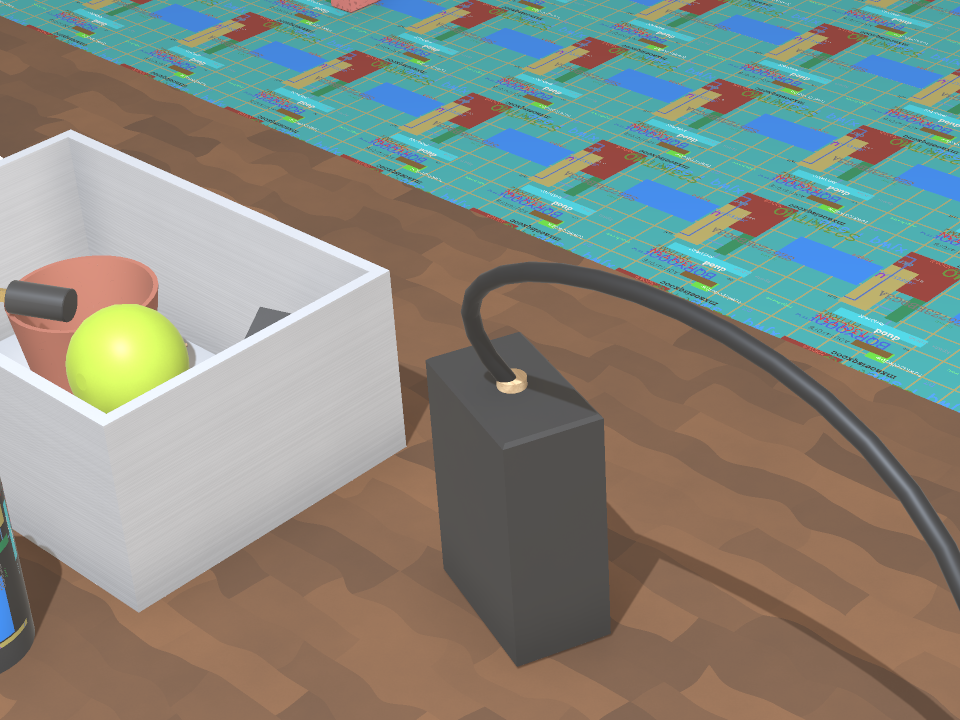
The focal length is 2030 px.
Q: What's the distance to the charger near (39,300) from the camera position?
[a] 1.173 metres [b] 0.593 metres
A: [a] 1.173 metres
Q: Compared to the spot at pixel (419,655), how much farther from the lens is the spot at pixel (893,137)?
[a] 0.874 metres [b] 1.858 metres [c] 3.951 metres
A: [b] 1.858 metres
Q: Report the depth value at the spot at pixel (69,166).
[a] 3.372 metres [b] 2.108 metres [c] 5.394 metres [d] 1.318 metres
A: [d] 1.318 metres
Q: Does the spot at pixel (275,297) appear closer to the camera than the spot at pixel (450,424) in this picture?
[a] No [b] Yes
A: [a] No
